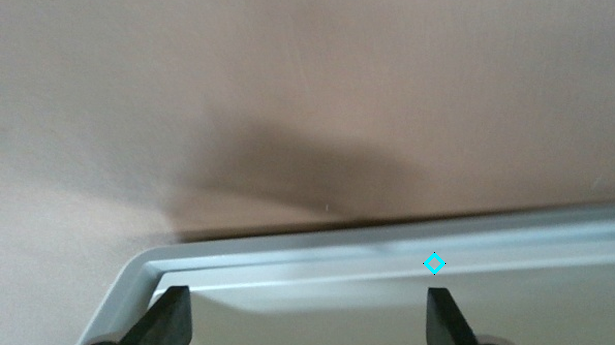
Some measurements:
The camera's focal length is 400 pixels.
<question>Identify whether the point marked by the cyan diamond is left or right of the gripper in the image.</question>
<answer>right</answer>
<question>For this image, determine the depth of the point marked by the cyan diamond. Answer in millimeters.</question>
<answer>192 mm</answer>
